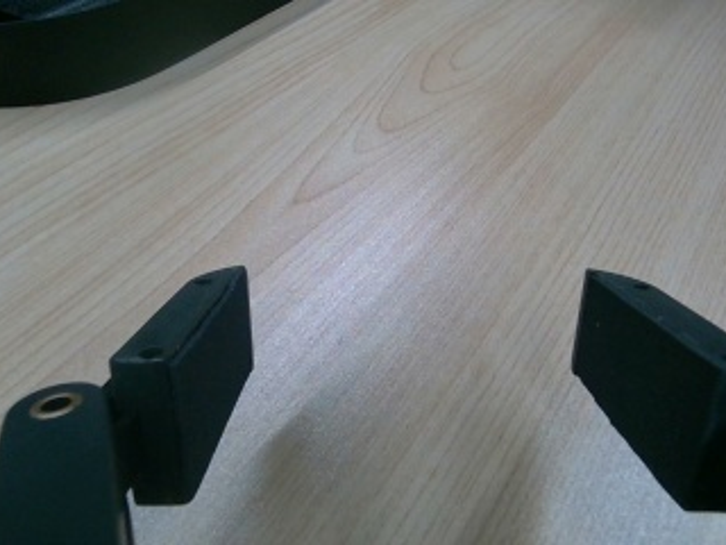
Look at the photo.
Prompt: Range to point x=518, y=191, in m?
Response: 0.162 metres

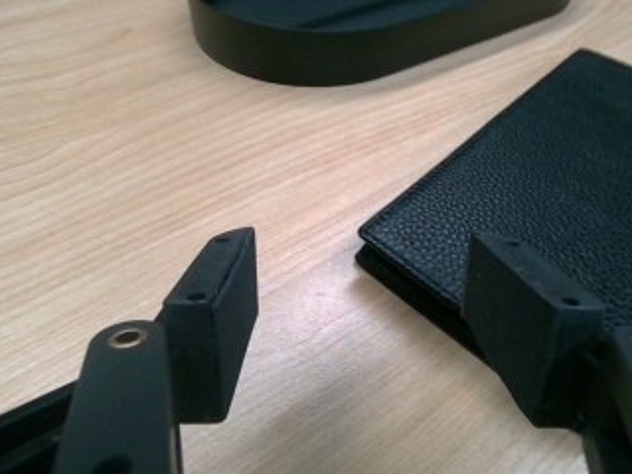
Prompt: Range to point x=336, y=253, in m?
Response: 0.162 metres

